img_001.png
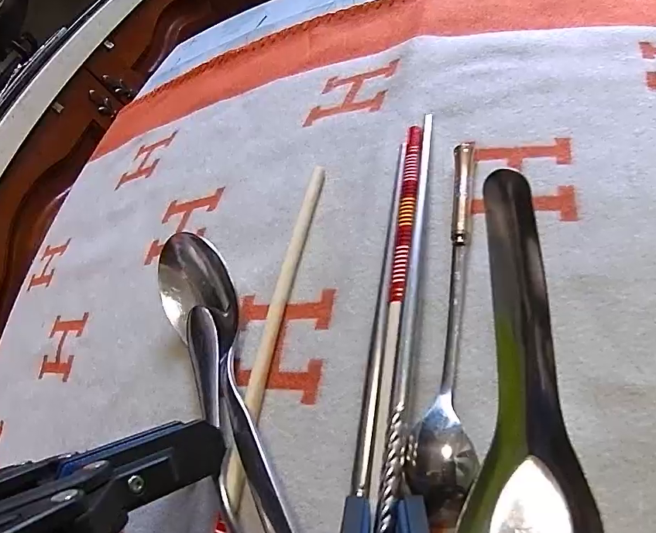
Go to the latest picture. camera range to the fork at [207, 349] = 17.9 centimetres.
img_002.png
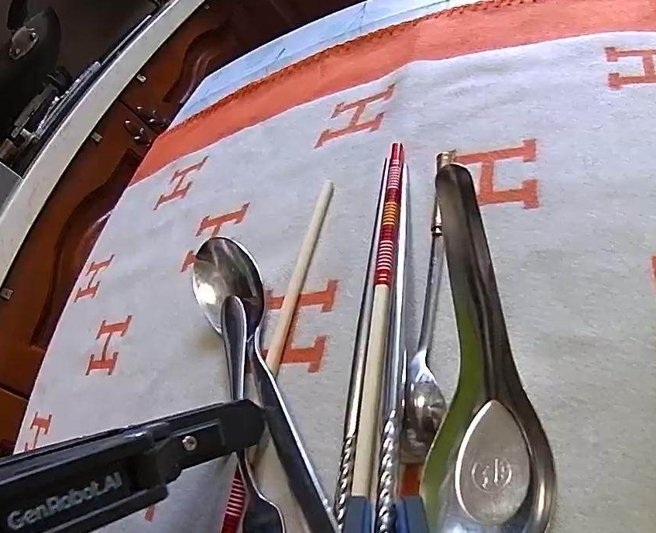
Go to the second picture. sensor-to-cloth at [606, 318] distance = 13.5 centimetres.
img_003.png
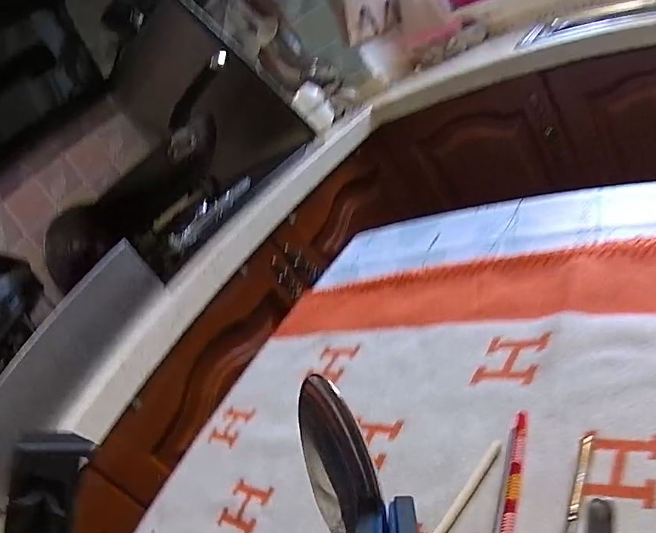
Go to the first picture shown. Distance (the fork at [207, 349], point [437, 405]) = 9.3 centimetres.
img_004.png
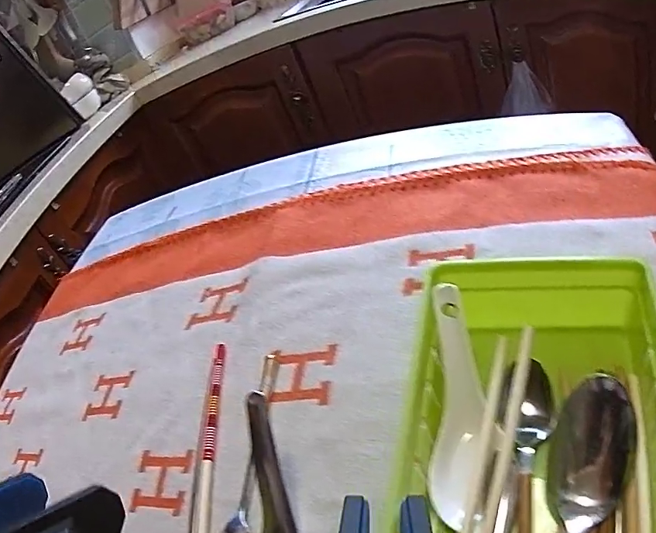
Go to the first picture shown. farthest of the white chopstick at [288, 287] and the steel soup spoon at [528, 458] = The white chopstick.
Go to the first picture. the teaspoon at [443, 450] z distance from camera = 12.1 centimetres.
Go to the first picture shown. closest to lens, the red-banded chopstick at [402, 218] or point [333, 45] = The red-banded chopstick at [402, 218].
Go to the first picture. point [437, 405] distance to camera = 13.1 centimetres.
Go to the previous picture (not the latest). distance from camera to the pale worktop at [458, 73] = 81.9 centimetres.
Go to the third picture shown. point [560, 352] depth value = 28.0 centimetres.
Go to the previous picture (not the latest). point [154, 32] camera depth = 87.0 centimetres.
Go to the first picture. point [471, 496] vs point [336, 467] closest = Point [471, 496].
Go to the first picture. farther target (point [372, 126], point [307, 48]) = Point [307, 48].
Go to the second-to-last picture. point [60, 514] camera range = 13.1 centimetres.
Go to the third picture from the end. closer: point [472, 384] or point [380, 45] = Point [472, 384].
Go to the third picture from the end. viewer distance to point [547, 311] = 14.9 centimetres.
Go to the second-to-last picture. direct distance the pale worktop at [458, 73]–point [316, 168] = 32.5 centimetres.
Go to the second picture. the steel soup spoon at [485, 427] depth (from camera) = 13.5 centimetres.
